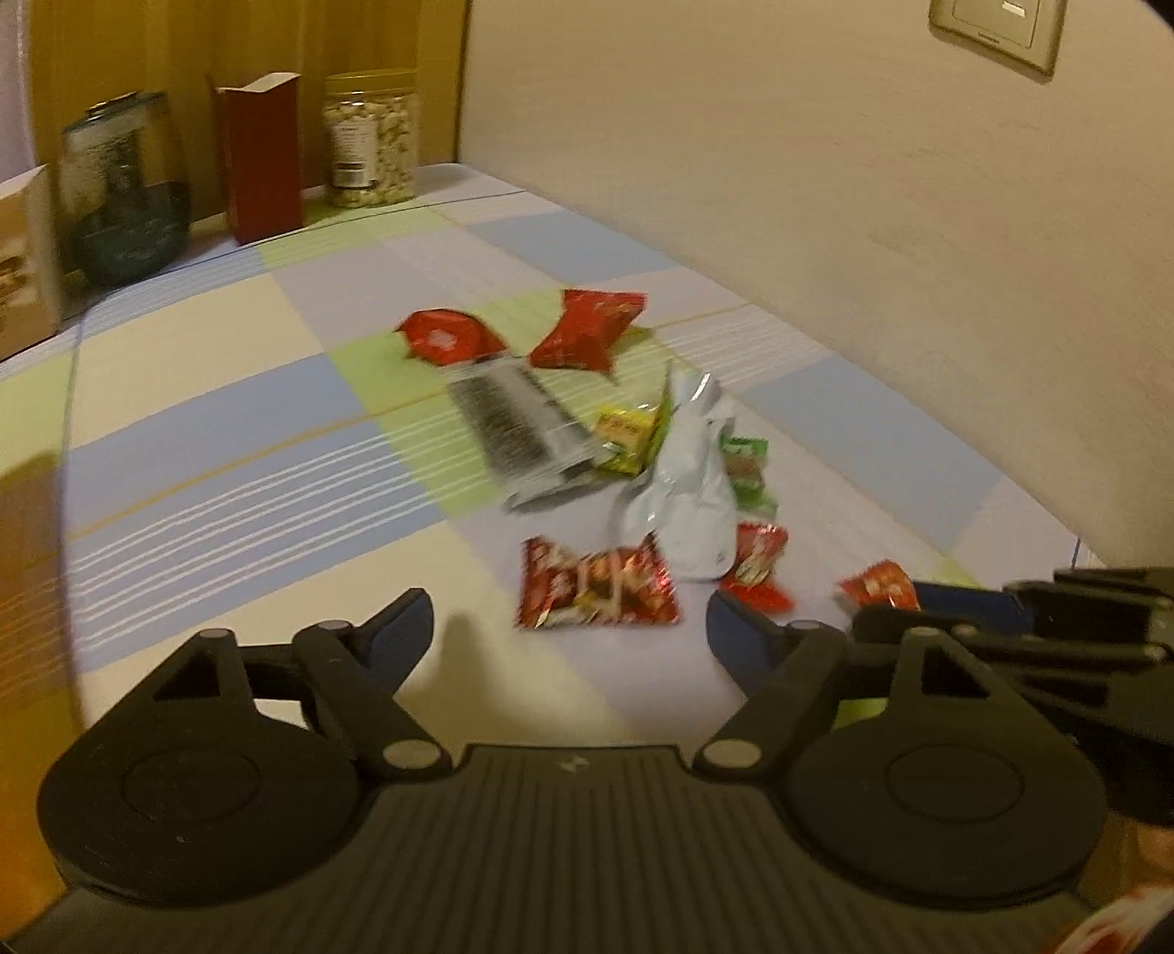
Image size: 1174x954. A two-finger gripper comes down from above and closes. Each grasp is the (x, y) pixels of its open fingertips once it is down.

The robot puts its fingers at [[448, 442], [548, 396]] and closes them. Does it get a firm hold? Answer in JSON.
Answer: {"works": true}

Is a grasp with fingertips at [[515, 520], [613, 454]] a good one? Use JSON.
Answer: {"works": false, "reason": "blocked"}

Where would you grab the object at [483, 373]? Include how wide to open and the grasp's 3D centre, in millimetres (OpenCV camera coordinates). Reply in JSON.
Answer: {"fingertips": [[434, 472], [579, 404]], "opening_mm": 80, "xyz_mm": [-26, -13, 242]}

